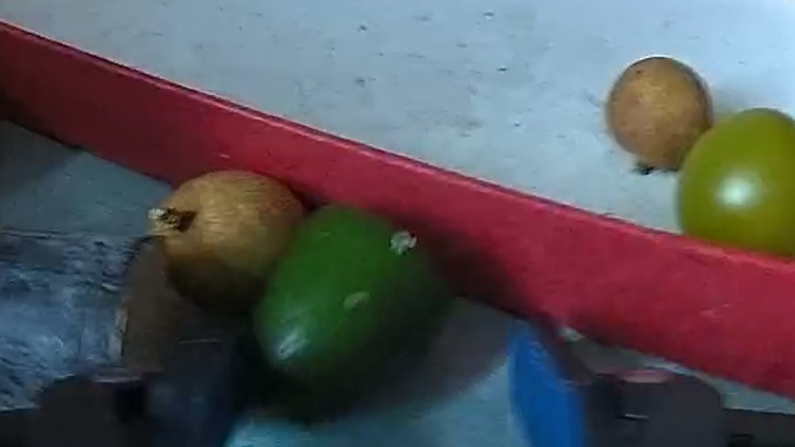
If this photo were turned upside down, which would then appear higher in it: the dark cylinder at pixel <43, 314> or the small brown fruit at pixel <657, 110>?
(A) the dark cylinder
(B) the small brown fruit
(A)
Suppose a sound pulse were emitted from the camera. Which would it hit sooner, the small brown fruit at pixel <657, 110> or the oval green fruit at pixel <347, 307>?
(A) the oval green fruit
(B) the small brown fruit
(A)
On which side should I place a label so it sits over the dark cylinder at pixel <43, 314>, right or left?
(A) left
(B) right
(A)
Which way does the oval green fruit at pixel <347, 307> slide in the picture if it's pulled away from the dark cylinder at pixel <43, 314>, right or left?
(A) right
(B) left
(A)
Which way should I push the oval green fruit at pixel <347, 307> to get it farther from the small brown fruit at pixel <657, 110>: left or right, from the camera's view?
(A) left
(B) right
(A)
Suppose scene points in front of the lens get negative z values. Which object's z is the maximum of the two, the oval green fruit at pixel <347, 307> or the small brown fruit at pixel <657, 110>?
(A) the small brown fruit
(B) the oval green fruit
(B)
